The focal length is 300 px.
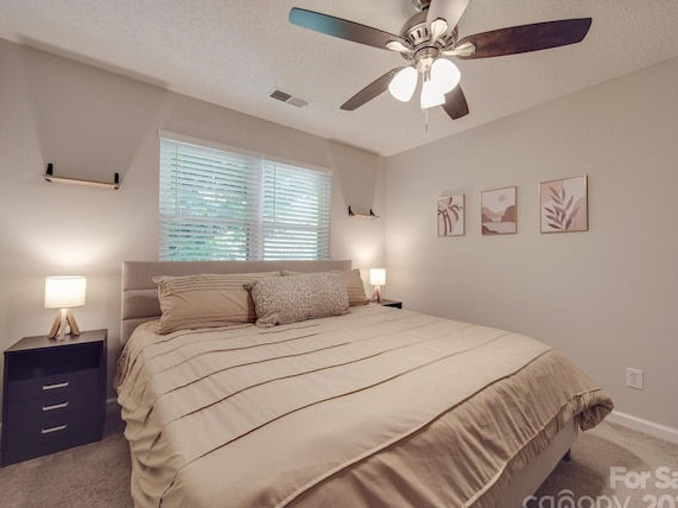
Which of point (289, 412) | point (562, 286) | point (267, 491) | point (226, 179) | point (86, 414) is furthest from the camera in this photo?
point (226, 179)

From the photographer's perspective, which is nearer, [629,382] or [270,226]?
[629,382]

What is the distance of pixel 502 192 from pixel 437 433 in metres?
2.60

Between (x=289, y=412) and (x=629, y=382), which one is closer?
(x=289, y=412)

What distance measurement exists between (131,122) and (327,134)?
1867 millimetres

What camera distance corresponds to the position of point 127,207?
2.50 metres

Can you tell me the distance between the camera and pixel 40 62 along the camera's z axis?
2211mm

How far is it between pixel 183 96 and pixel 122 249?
56.3 inches

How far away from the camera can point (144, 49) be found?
2.13m

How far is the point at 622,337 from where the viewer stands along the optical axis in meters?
2.16

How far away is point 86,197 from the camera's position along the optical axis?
2.36m

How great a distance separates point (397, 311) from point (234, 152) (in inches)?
85.1

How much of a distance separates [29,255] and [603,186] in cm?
424

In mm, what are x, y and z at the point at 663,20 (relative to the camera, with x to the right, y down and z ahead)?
(1879, -1350, 1636)

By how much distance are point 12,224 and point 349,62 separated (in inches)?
101

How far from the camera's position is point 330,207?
12.0ft

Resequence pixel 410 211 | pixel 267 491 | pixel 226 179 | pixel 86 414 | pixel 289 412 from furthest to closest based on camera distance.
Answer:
pixel 410 211, pixel 226 179, pixel 86 414, pixel 289 412, pixel 267 491

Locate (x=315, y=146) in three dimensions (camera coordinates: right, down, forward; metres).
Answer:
(-0.27, -1.27, 3.54)

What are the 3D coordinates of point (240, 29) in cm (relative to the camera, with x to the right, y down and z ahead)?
(-60, -140, 188)

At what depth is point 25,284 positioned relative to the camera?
2.17 metres

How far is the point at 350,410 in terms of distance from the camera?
0.96 meters

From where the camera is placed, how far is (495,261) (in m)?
2.95
